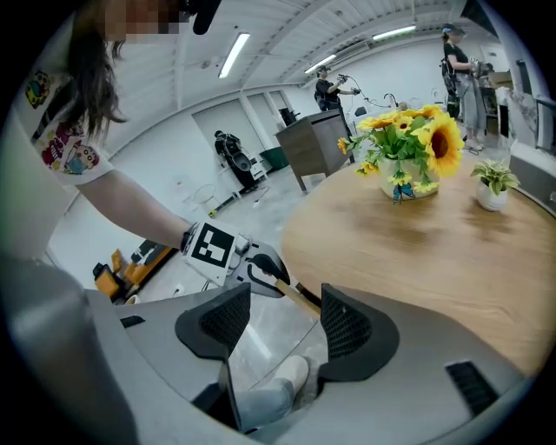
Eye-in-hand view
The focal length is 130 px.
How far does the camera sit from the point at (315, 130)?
approximately 1.027 m

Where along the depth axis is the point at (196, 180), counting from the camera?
approximately 2.741 m

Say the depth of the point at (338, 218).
approximately 0.258 m

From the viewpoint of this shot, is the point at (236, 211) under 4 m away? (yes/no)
yes

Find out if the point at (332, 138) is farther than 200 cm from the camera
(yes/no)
no

